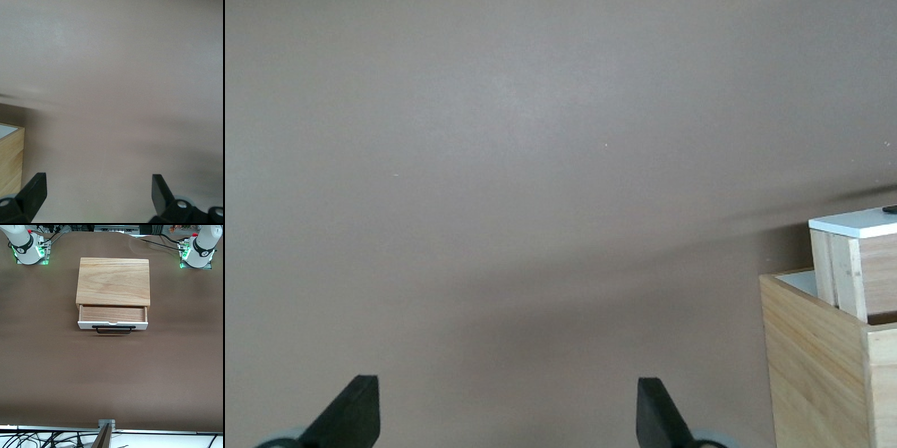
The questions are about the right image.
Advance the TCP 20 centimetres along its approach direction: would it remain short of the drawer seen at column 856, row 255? Yes.
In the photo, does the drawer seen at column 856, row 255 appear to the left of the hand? No.
